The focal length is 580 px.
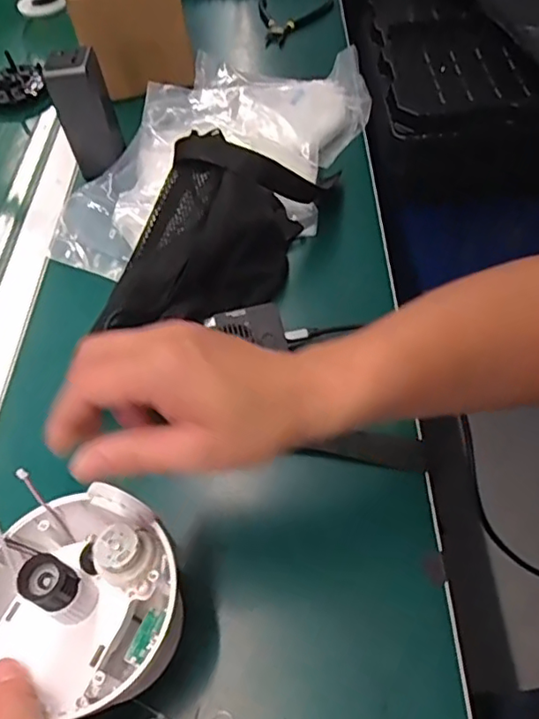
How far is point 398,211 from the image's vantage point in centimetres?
85.7

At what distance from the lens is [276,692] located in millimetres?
350

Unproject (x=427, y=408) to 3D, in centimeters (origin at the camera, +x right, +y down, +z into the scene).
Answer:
(9.5, 3.0, 35.0)

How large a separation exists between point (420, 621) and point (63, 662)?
21.2 cm

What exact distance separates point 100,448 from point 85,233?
1.204ft

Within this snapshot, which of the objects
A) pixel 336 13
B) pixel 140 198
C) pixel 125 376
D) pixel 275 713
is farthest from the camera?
pixel 336 13

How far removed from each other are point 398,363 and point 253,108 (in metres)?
0.46

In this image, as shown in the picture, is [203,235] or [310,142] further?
[310,142]

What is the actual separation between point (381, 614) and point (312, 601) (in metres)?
0.05

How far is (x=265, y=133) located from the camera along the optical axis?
2.099ft

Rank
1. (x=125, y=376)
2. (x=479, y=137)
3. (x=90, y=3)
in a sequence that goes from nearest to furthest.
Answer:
(x=125, y=376), (x=90, y=3), (x=479, y=137)

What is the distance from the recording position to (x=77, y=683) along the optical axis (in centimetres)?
30.2

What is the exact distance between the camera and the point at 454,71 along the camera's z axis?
0.79m

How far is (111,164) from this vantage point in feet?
2.15

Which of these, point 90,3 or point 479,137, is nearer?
point 90,3

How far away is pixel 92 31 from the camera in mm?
665

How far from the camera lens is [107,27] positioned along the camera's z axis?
2.162 feet

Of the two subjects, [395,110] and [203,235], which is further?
[395,110]

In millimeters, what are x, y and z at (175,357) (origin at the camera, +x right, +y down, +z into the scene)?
(-44, -1, 274)

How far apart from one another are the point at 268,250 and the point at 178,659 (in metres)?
0.34

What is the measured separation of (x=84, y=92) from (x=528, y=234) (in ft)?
2.13

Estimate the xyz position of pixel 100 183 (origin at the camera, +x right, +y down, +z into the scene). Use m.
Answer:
(-0.185, -0.192, 0.640)

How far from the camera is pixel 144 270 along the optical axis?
467mm
